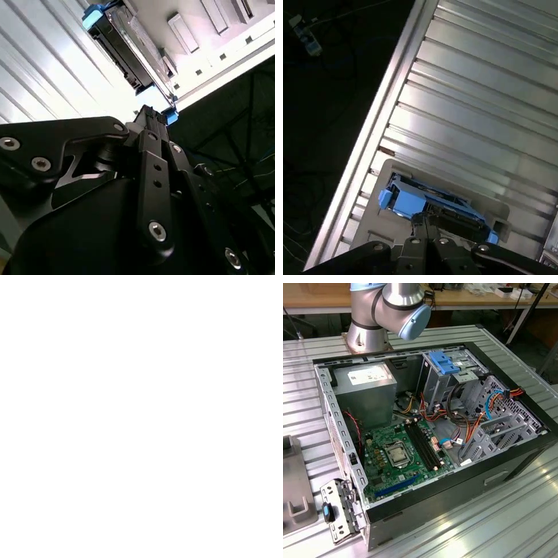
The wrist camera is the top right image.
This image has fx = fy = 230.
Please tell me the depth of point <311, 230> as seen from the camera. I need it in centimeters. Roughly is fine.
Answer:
About 116 centimeters.
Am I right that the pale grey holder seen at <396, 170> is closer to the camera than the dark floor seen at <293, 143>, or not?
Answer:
Yes.
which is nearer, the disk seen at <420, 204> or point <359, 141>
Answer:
The disk seen at <420, 204>.
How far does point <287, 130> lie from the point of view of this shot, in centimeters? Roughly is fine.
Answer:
About 117 centimeters.
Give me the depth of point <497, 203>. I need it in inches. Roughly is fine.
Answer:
About 15 inches.
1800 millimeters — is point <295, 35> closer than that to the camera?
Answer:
Yes.
